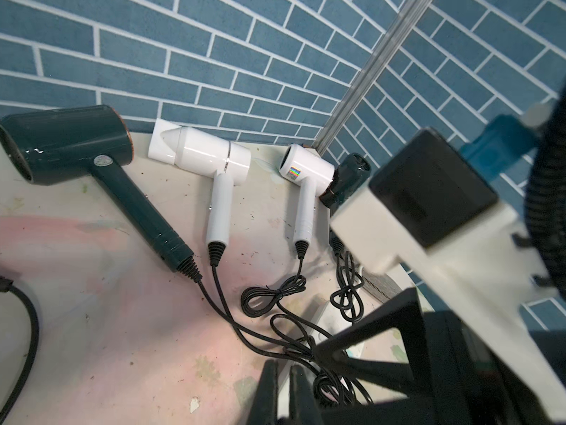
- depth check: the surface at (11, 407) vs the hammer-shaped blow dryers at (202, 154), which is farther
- the hammer-shaped blow dryers at (202, 154)
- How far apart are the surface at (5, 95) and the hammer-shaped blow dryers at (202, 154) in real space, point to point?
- 0.245 metres
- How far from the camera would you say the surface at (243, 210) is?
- 0.421 metres
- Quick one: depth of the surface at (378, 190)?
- 0.072 metres
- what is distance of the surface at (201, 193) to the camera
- 0.396 metres
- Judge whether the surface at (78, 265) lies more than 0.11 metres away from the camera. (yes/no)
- yes
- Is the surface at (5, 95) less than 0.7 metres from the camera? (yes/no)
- yes
